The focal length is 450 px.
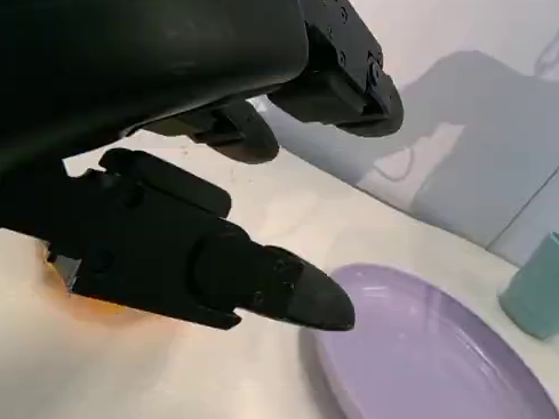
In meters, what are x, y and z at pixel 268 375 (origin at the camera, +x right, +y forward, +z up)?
(-0.006, 0.249, -0.090)

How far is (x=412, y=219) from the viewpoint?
0.553 m

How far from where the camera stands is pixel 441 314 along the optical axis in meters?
0.368

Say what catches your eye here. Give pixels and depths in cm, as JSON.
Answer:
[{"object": "plate", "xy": [446, 380], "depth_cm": 30.9}]

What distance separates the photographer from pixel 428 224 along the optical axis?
56.4 centimetres

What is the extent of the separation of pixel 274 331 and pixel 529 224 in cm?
43.2

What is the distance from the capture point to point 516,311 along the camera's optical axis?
0.444 metres

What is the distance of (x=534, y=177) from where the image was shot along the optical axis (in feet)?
1.735

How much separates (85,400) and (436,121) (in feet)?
1.492

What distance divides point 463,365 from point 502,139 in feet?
0.982

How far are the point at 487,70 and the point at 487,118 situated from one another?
0.056 m

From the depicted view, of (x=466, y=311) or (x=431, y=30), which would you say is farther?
(x=431, y=30)

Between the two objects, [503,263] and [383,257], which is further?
[503,263]

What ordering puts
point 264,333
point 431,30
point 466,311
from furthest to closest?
point 431,30
point 466,311
point 264,333

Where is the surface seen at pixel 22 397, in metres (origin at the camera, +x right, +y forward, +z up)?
(-0.098, 0.183, -0.073)

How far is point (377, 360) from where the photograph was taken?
11.58 inches

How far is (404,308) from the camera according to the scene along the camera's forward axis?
360mm

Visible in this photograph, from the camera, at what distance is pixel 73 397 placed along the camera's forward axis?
0.192 m
